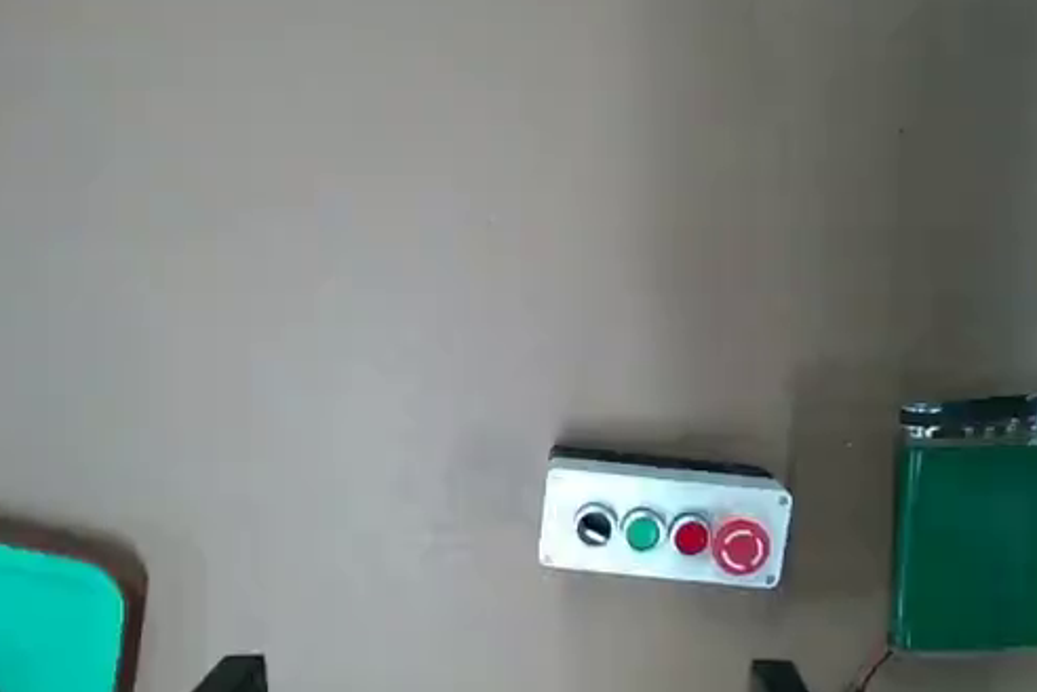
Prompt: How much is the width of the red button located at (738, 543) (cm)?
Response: The estimated width of the red button located at (738, 543) is 4 cm.

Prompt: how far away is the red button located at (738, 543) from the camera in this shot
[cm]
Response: Measured from the camera, the red button located at (738, 543) is 55 cm away.

